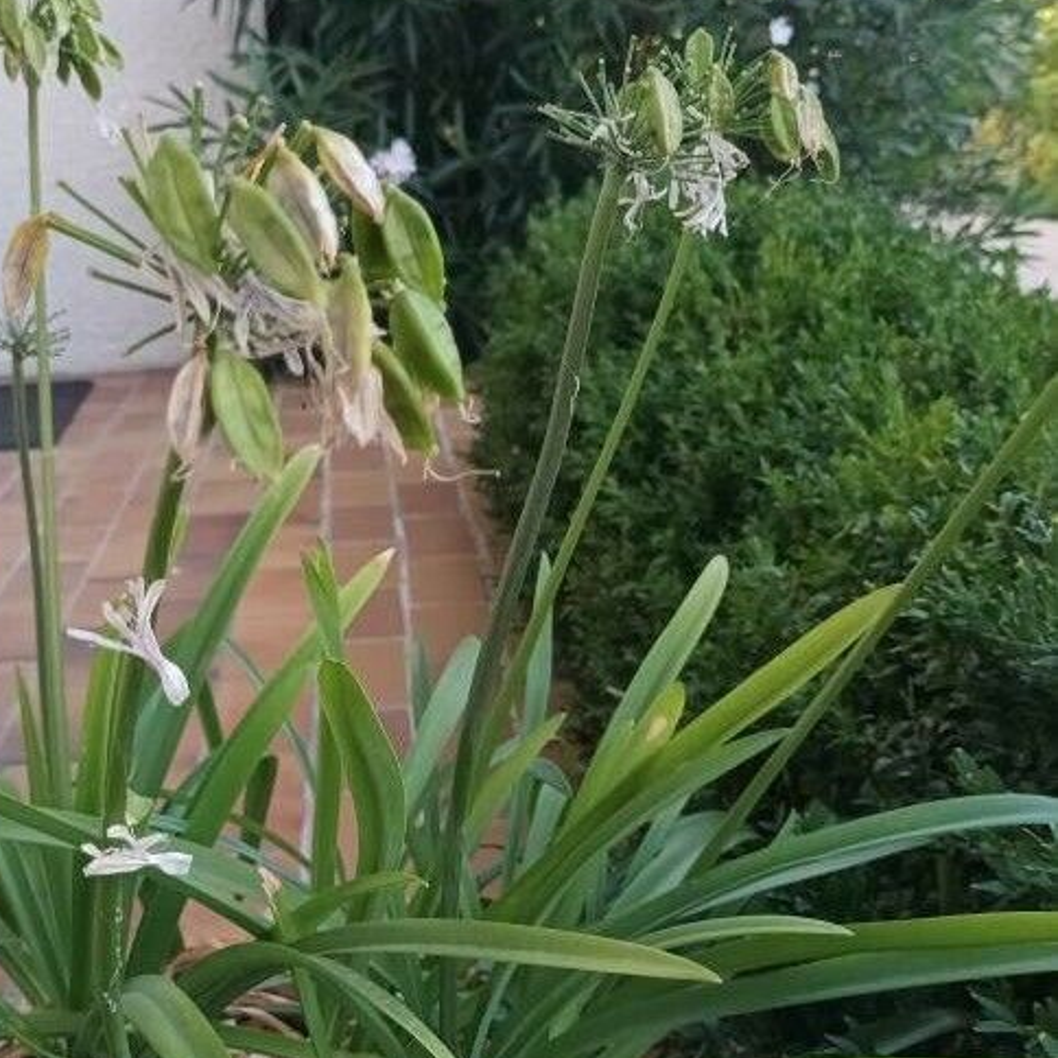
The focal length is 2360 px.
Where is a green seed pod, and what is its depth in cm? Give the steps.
Location: (182, 204)
Edges: (162, 138), (206, 272)
Apparent size = √((206 − 162)² + (272 − 138)²) = 141 px
Actual size ≈ 4.6 cm
Depth = focal length × actual size / apparent size = 2360 × 4.6 / 141 = 77.0 cm
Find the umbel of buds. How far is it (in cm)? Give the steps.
Location: (283, 289)
Edges: (125, 184), (460, 401)
Apparent size = √((460 − 125)² + (401 − 184)²) = 399 px
Actual size ≈ 13.4 cm
Depth = focal length × actual size / apparent size = 2360 × 13.4 / 399 = 79.3 cm
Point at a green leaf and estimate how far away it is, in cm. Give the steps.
Location: (508, 945)
Edges: (298, 941), (718, 980)
Apparent size = √((718 − 298)² + (980 − 941)²) = 422 px
Actual size ≈ 17.2 cm
Depth = focal length × actual size / apparent size = 2360 × 17.2 / 422 = 96.2 cm
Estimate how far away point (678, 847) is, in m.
1.30
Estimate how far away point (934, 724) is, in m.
1.27
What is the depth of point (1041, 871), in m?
1.10
